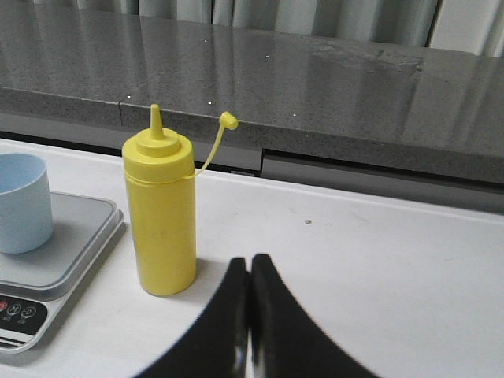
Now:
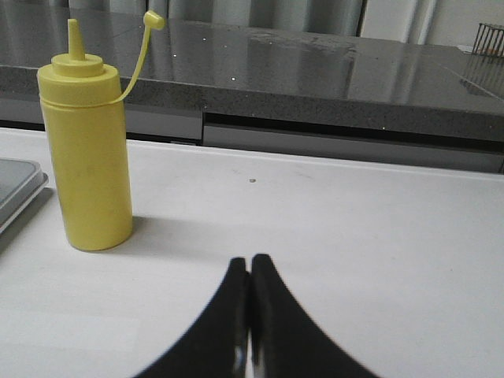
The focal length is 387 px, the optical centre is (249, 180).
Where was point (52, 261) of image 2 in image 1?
[127, 303]
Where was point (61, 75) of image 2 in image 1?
[142, 154]
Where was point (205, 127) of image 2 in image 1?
[265, 160]
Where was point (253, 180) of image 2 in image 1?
[309, 222]
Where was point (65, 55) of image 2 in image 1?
[146, 133]
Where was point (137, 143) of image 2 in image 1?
[200, 172]
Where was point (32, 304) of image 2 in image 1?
[111, 349]
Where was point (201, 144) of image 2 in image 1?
[260, 175]
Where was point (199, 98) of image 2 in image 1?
[261, 136]
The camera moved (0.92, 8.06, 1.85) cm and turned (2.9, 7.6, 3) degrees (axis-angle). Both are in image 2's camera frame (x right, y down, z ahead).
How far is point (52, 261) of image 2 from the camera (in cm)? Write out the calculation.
In image 1: (127, 303)
Lens distortion: small
Corrected for the turn = (127, 303) rotated by (-2.9, -7.6, -3) degrees = (73, 340)
Disparity in y = 340 − 261 = 79 px
Pixels from centre = 340 − 180 = 160 px
Depth = (focal length × move down − pixels from centre × move ahead) ÷ disparity = (387 × 8.06 − 160 × 1.85) ÷ 79 = (3119.22 − 296) ÷ 79 = 2823.22 ÷ 79 = 35.7 cm
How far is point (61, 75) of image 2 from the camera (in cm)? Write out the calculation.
In image 1: (142, 154)
Lens distortion: small
Corrected for the turn = (142, 154) rotated by (-2.9, -7.6, -3) degrees = (84, 180)
Disparity in y = 180 − 75 = 105 px
Pixels from centre = 180 − 180 = 0 px
Depth = (focal length × move down − pixels from centre × move ahead) ÷ disparity = (387 × 8.06 − 0 × 1.85) ÷ 105 = (3119.22 − 0) ÷ 105 = 3119.22 ÷ 105 = 29.7 cm
